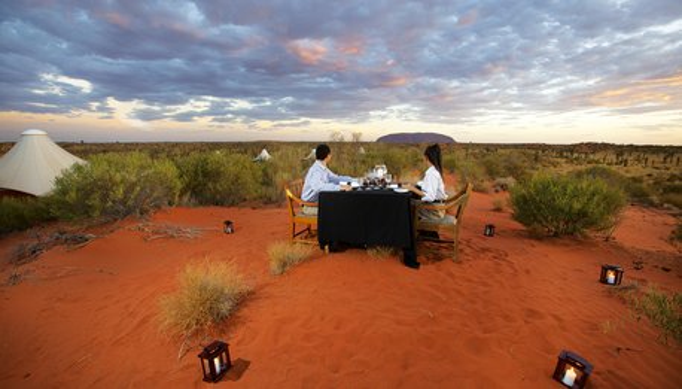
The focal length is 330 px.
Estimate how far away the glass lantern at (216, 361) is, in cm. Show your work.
Edges: (214, 340), (214, 382)
Physical size: about 34.0 cm
Apparent size = 382 - 340 = 42 px
Depth = focal length * physical size / apparent size = 330 * 34.0 / 42 = 267.1 cm
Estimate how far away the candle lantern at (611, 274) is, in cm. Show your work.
Edges: (599, 274), (623, 274)
Physical size: about 30.5 cm
Apparent size = 623 - 599 = 24 px
Depth = focal length * physical size / apparent size = 330 * 30.5 / 24 = 419.4 cm
